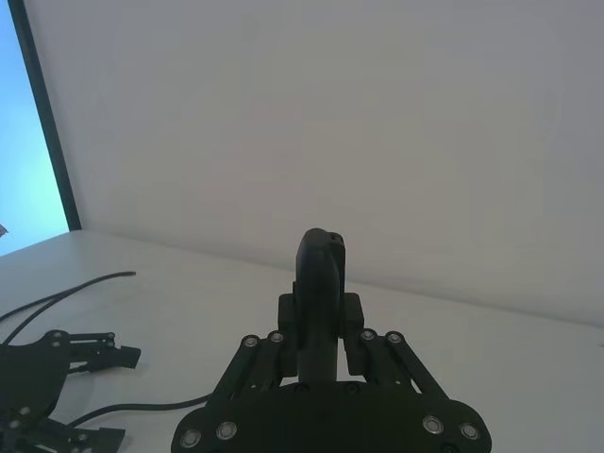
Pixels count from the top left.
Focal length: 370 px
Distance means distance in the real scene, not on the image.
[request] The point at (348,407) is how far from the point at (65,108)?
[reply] 78.0 centimeters
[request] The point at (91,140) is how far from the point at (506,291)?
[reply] 73.0 centimeters
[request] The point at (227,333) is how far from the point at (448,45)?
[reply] 40.5 centimeters
